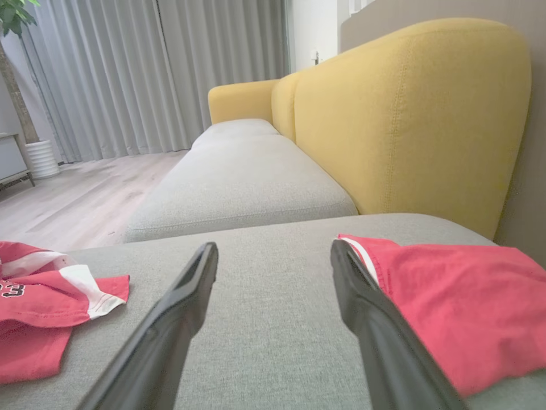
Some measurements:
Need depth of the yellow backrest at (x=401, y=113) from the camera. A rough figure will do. 56 cm
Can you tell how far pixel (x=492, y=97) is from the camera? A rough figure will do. 54 cm
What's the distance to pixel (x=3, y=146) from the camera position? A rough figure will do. 233 cm
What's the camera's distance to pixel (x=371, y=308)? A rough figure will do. 7 cm
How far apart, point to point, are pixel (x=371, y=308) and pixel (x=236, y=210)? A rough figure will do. 57 cm
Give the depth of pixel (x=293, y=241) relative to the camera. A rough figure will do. 40 cm
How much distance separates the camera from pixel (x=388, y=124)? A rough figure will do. 58 cm
